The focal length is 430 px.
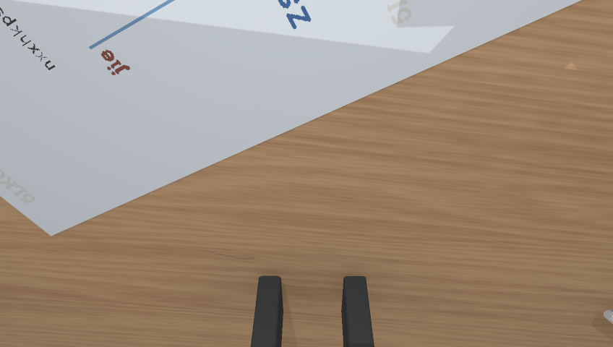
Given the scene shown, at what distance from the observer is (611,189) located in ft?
0.36

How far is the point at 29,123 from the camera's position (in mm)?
95

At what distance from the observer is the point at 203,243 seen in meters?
0.12

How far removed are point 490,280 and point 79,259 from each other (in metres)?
0.12

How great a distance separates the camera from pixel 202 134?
97 mm

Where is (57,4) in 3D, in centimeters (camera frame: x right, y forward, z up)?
(-4.6, 8.0, 3.1)

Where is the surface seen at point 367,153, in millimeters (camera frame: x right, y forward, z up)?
(14, 101, 5)

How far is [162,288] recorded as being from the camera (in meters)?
0.13

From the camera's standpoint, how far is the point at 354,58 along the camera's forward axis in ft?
0.28

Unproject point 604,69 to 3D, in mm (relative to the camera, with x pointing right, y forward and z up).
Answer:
(61, 89, 21)

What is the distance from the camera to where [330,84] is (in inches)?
3.55

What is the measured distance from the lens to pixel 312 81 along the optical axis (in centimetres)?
9.0

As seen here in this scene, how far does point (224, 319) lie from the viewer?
0.14 m
